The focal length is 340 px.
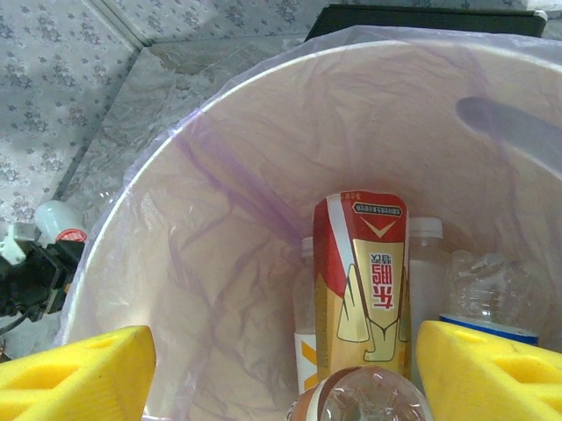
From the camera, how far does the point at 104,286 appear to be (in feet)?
0.61

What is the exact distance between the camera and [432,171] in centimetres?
23.7

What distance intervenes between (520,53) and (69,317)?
0.23 meters

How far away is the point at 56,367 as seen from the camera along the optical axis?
0.233 feet

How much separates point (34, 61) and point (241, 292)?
0.69 m

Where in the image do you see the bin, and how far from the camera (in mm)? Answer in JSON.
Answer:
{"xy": [220, 263], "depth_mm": 258}

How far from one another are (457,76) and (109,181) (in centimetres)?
67.3

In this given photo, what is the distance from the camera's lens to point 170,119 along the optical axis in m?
0.68

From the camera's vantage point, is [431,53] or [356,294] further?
[356,294]

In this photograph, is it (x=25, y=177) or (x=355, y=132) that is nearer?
(x=355, y=132)

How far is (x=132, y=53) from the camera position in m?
0.84

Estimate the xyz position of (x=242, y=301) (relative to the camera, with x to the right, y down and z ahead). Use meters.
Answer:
(-0.035, 0.080, 0.303)

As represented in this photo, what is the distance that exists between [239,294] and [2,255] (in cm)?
33.7

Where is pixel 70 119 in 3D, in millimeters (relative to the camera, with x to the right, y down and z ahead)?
(-469, -202, 753)

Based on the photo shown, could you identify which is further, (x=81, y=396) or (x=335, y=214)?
(x=335, y=214)

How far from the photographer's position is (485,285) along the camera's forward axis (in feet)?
0.71

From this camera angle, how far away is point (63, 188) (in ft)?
2.48

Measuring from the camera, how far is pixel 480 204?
0.760 ft
